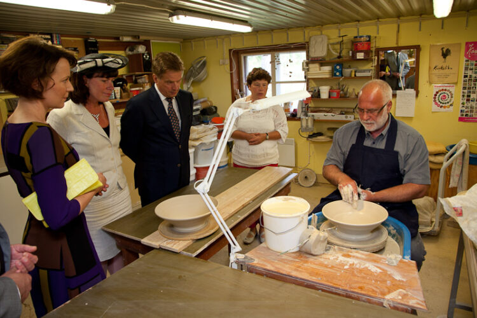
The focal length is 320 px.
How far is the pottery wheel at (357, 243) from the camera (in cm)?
161.3
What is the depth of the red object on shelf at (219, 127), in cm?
526.8
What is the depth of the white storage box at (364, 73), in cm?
467.2
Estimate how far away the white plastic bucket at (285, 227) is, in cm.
147.7
